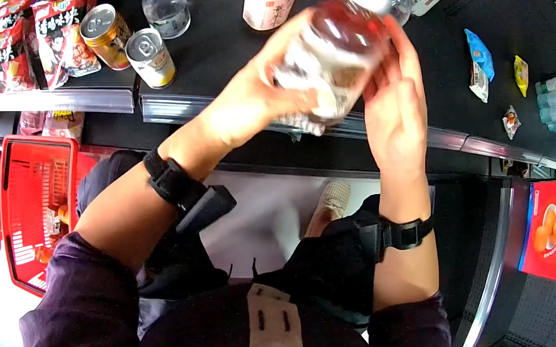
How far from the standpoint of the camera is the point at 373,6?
15.7cm

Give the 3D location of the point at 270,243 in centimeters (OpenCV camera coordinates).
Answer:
(-2.2, 23.1, 80.8)

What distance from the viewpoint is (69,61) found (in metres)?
0.270

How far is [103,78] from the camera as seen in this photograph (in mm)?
331

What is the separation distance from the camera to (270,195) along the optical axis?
0.775m

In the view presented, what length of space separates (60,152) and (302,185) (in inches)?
34.44

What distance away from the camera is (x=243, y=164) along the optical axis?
28.44 inches

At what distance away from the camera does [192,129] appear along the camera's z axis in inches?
9.23

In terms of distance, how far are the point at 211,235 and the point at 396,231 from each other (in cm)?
57.5

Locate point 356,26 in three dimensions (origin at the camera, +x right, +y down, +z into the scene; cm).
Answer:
(6.6, -11.9, 17.4)

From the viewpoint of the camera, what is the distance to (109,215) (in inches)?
8.44

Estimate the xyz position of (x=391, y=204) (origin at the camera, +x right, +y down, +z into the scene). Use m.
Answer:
(0.135, 0.039, 0.281)

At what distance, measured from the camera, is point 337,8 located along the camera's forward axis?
0.172 m

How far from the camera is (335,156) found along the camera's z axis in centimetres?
78.4

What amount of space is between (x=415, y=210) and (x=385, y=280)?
109 millimetres

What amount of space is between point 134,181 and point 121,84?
220mm
